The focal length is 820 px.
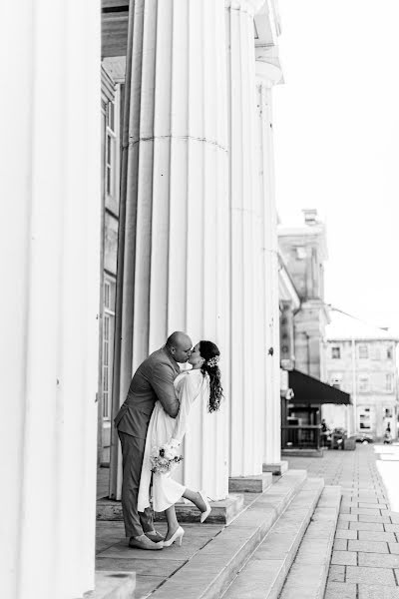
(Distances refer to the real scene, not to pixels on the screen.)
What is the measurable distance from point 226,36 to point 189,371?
581cm

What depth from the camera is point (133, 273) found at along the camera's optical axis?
7418 mm

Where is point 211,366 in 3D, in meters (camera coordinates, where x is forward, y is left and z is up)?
(5.93, -0.09, -0.48)

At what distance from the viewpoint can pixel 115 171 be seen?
17.6 metres

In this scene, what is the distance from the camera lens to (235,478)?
9562 mm

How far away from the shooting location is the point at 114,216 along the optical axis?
1719cm

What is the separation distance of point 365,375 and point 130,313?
6616cm

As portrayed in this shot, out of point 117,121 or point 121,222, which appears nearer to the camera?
point 121,222

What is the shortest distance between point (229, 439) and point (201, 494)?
3313 millimetres

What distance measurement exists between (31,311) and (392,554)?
569cm

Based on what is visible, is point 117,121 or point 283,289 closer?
point 117,121

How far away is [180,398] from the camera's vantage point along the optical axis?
19.5 feet

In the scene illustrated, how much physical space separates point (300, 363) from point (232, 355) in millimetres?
32107

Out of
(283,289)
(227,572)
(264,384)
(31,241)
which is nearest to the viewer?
(31,241)

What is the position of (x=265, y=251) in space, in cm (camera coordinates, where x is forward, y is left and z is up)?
(1316, -106, 77)

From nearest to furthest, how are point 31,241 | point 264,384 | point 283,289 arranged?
point 31,241 → point 264,384 → point 283,289

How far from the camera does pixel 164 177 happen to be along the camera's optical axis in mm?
7461

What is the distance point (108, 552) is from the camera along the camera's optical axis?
5.64 meters

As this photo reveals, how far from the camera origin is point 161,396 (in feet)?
19.1

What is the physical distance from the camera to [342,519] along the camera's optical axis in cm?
1027

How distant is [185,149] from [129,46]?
131 centimetres

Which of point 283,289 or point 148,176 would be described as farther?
point 283,289

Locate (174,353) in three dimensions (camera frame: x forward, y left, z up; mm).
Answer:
(5973, 185, -394)
